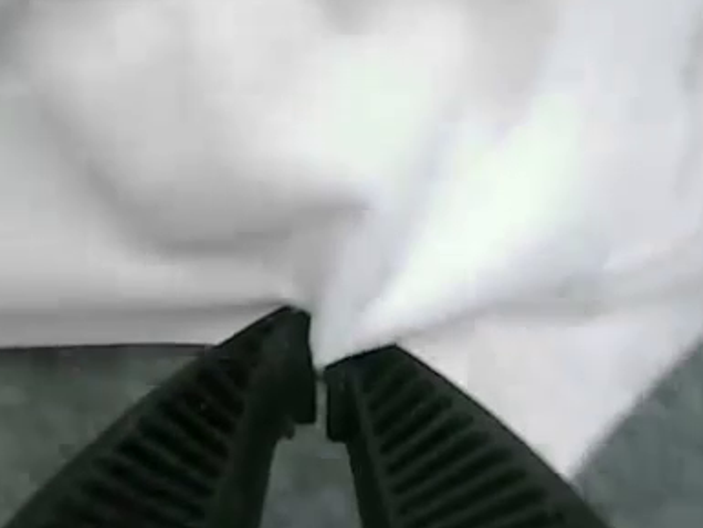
Input: What's the distance to the point at (636, 485) from the camera position? Give it in cm. Just the number.
Output: 16
Input: how far away is the point at (640, 304) from the camera in this shot
Give it in cm. Just the number.
Output: 15
Input: Of the two, the point at (232, 452) and the point at (42, 231), which one is farther back?
Output: point at (42, 231)
Input: Any idea how far the point at (298, 236) is from the point at (15, 207)? Give it in cm. Just the number.
Output: 5
Input: From the camera, how far is the point at (123, 247)? Give it in cm. Just the number.
Output: 14
Input: Along the viewing direction, how far away is the point at (15, 207)? Give it in cm. Just the number.
Output: 14
